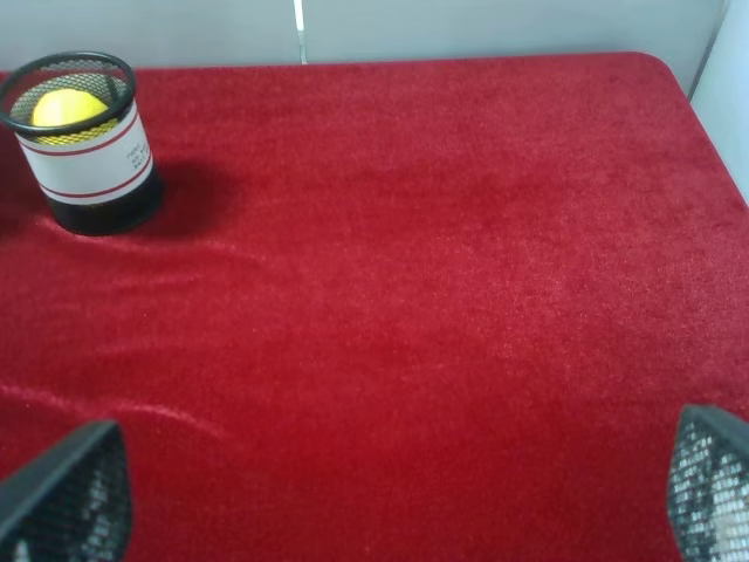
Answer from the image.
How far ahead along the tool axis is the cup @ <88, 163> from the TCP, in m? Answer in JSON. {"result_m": 0.355}
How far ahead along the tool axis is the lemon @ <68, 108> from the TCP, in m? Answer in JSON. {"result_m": 0.377}
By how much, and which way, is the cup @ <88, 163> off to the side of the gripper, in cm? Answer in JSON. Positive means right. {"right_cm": -18.6}
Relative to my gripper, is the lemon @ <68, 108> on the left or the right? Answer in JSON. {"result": "left"}
